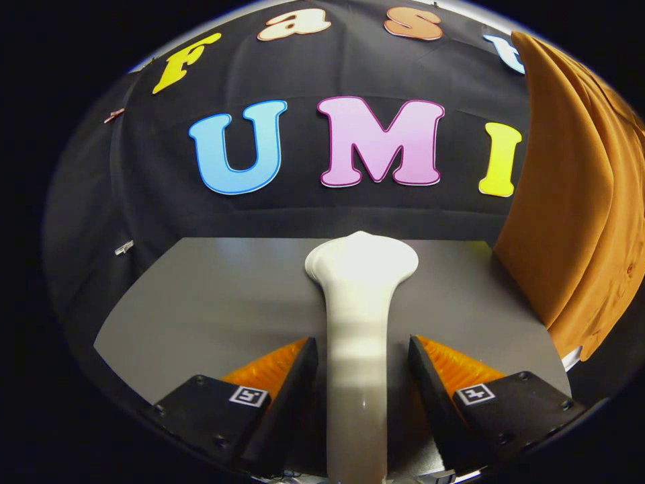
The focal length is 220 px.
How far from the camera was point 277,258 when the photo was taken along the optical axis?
0.961 ft

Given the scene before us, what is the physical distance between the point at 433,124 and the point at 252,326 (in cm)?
68.6

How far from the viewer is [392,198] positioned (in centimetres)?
63.9

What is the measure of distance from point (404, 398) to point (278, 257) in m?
0.239

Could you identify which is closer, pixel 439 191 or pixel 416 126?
pixel 416 126

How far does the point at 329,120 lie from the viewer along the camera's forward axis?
519 millimetres

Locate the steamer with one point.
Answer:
(359, 349)

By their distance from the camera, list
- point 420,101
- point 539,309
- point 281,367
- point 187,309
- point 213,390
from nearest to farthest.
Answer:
point 213,390 → point 281,367 → point 539,309 → point 187,309 → point 420,101

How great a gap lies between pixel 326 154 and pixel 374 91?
25.9cm

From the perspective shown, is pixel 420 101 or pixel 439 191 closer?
pixel 420 101

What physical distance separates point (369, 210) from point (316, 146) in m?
0.276

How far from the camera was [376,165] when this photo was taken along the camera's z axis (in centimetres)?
58.5

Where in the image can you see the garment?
[580,215]

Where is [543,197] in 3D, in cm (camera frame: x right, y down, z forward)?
(19.6, -5.2, 11.8)

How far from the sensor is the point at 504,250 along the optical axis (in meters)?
0.204

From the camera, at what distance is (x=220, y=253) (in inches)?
12.72

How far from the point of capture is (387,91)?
45.4 cm

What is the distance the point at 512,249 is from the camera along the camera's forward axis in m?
0.185

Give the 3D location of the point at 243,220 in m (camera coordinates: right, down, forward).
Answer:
(-0.268, -0.082, 0.708)
